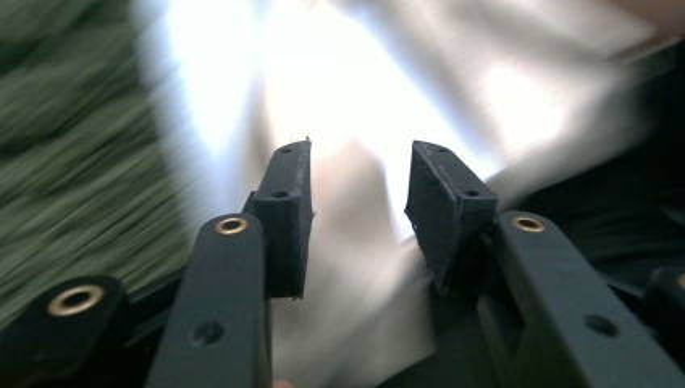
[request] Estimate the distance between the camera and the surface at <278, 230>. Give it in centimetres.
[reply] around 8.3 cm
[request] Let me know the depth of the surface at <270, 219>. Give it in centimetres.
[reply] around 8.3 cm
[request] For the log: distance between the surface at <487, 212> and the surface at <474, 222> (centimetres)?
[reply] around 0.4 cm
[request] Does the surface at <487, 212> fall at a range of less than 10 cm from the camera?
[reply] yes
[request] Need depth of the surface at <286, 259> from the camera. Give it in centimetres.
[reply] around 8.5 cm
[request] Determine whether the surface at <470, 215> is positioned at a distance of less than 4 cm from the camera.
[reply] no
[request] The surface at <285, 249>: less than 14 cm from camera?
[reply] yes
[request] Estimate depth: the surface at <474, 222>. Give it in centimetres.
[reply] around 7.9 cm
